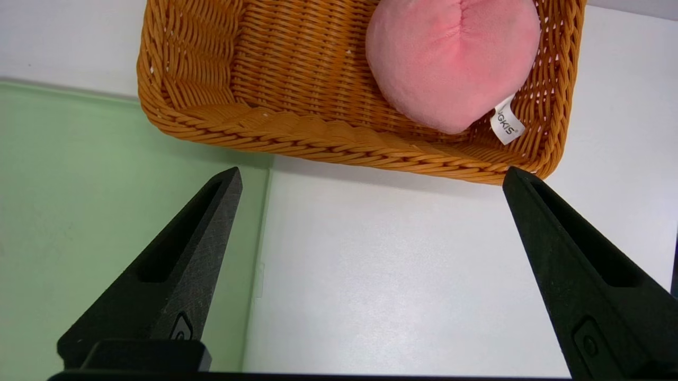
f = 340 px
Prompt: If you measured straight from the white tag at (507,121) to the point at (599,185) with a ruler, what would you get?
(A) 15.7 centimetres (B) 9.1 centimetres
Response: (A)

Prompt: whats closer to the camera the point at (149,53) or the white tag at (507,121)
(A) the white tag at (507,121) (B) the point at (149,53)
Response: (B)

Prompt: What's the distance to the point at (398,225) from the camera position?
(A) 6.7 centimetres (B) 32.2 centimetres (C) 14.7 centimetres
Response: (B)

